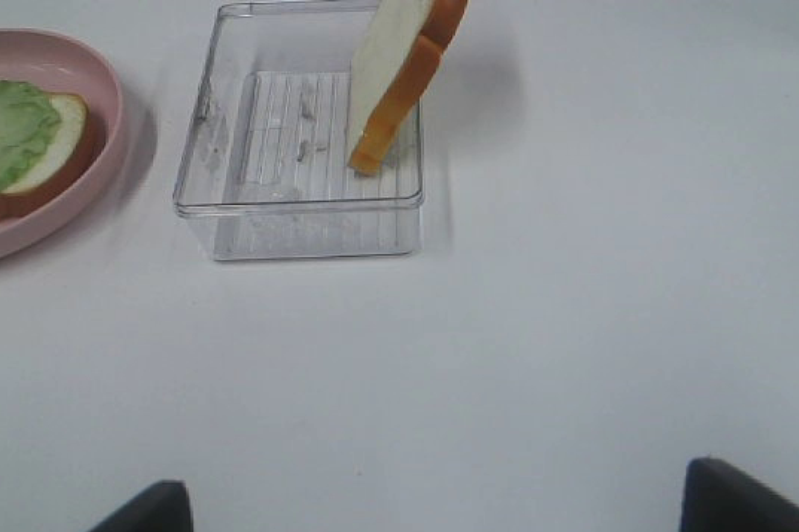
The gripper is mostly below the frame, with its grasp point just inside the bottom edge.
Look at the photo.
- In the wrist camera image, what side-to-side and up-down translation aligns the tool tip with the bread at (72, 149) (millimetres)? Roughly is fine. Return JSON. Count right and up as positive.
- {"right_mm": -205, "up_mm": 13}
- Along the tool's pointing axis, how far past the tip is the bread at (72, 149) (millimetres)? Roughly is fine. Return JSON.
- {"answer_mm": 365}
